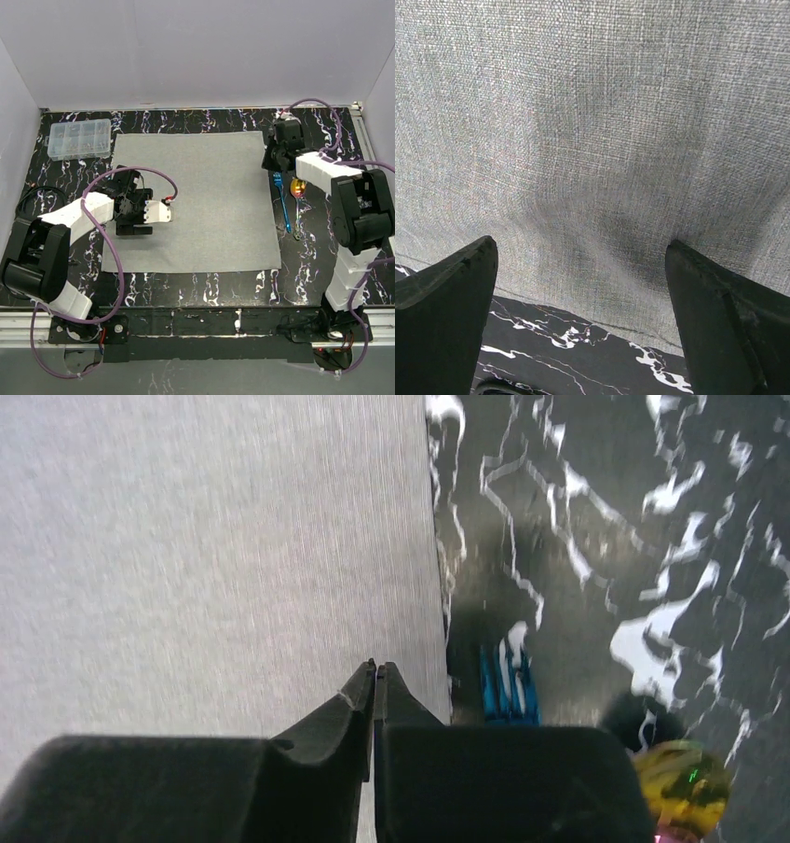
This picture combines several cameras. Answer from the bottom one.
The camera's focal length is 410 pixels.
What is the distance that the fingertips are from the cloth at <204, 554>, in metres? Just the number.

0.123

